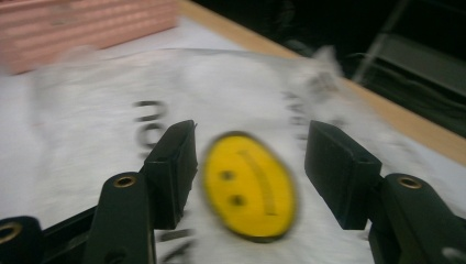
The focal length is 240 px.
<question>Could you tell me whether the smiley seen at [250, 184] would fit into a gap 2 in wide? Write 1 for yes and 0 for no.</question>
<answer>0</answer>
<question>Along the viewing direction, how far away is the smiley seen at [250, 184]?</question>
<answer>23.4 cm</answer>
